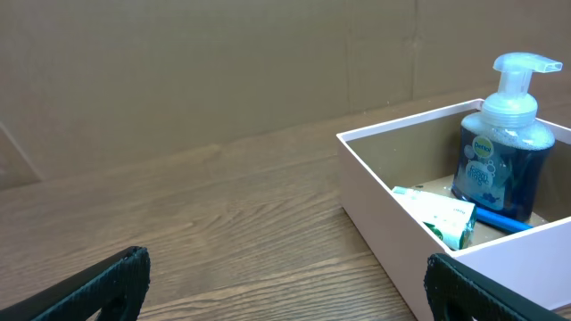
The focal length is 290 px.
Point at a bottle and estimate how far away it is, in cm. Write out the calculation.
Position in the image: (508, 141)
Endpoints: (483, 207), (533, 54)
Size in the image = sqrt((533 - 483)^2 + (207 - 54)^2) = 161 px
Actual size ≈ 15.4 cm
Distance from the camera = focal length * actual size / size in the image = 290 * 15.4 / 161 = 27.7 cm
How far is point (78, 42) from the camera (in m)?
0.48
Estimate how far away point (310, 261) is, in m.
0.31
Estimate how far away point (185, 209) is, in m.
0.43
